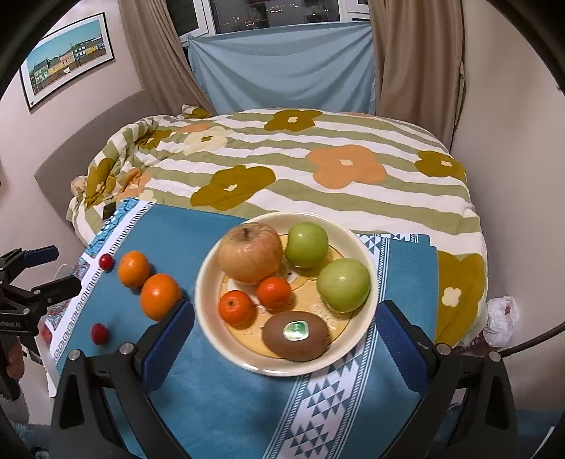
What's the z-distance of the kiwi seen at (297, 335) from the camera? Use m.
0.18 m.
Order the large yellow-red apple seen at (249, 258) and the blue sheet seen at (283, 67) by distance to the camera: which is closest?
The large yellow-red apple.
Which is at a greater distance from the camera, the cream bowl seen at (208, 318) or the bed seen at (353, 198)?
The bed.
In this picture, how far from the camera is the spot at pixel (394, 349)? Use m.
0.08 m.
What's the camera's distance to the spot at pixel (327, 408)? Use m.
0.16 m.
Of the two, the spot at pixel (354, 248) and the spot at pixel (187, 106), which one is farther back?
The spot at pixel (187, 106).
